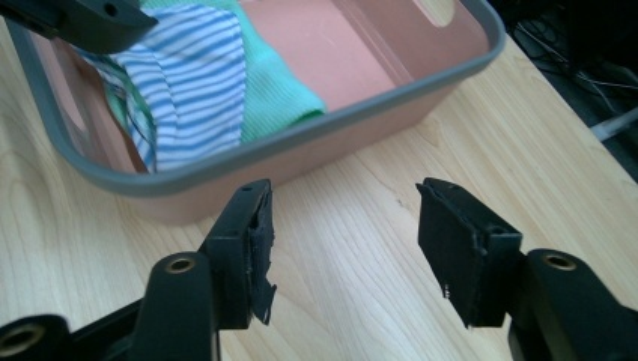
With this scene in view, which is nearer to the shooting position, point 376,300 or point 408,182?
point 376,300

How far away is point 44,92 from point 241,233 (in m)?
0.12

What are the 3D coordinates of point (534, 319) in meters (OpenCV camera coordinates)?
(0.042, 0.027, 0.064)

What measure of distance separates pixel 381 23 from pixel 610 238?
283 mm

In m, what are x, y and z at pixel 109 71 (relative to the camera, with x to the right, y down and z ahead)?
(-0.135, -0.070, 0.210)

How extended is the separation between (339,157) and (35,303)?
0.20m

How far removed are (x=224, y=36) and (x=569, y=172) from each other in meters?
0.33

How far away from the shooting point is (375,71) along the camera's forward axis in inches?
11.72

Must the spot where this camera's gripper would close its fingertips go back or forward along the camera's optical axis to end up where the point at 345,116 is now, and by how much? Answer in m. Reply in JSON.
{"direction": "forward", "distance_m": 0.051}

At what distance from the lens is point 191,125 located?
0.691ft

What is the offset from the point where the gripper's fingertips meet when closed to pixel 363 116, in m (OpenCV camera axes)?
(0.015, -0.040, 0.061)

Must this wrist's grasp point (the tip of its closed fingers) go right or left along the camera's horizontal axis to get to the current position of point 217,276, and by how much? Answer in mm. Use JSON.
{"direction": "left", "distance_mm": 31}

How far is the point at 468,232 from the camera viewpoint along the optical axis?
74 millimetres

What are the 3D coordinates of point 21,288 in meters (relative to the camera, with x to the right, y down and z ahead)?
(-0.162, 0.059, 0.177)

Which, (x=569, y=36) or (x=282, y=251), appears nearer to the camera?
(x=282, y=251)

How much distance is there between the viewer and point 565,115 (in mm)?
343

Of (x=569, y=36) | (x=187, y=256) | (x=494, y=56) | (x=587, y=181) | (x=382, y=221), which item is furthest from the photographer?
(x=569, y=36)

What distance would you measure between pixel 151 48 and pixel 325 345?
0.23 m

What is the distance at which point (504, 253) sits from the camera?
0.07 meters

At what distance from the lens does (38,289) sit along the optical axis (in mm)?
178

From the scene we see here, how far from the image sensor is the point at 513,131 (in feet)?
1.03

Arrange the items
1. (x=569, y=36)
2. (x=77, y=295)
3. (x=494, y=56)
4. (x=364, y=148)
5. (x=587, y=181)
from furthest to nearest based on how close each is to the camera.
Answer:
(x=569, y=36)
(x=587, y=181)
(x=364, y=148)
(x=494, y=56)
(x=77, y=295)

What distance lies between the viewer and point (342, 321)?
0.21m

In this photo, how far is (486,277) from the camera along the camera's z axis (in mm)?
71

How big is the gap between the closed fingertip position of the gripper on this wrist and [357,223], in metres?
0.13

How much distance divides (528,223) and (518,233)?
24.8cm

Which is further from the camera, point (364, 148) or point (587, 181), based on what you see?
point (587, 181)
